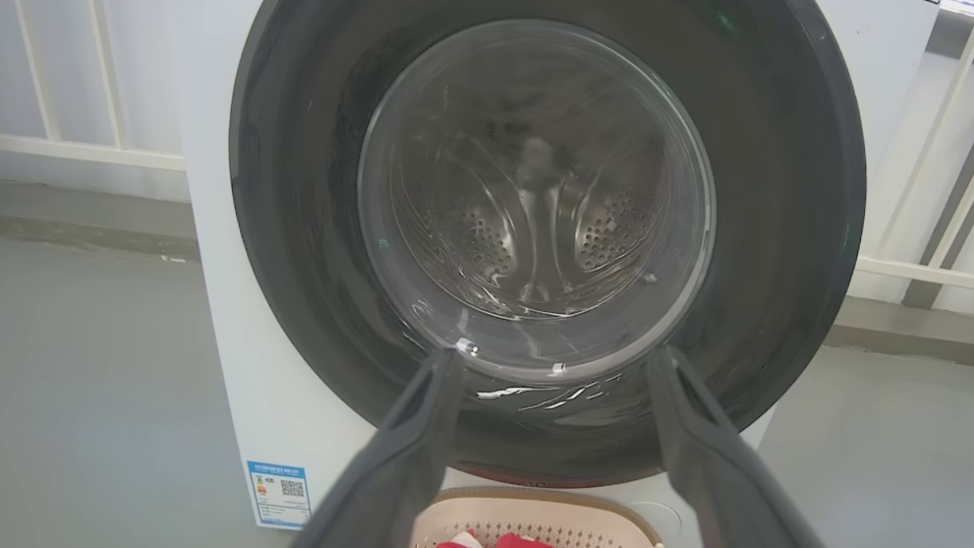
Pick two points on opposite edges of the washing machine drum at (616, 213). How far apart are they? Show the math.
True size: about 49.1 cm
Opposite edges: (237, 213), (862, 213)
Apparent size = 862 - 237 = 625 px
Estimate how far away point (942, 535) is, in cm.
81.2
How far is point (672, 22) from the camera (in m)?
0.338
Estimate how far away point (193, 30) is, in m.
0.358
